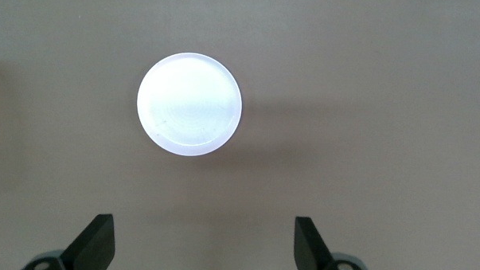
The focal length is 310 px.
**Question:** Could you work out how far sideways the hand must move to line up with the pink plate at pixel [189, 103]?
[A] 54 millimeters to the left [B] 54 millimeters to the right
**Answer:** A

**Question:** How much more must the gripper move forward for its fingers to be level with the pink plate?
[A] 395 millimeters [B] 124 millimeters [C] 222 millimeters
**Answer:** A

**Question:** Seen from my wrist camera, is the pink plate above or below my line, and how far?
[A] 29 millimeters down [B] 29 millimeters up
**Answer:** B

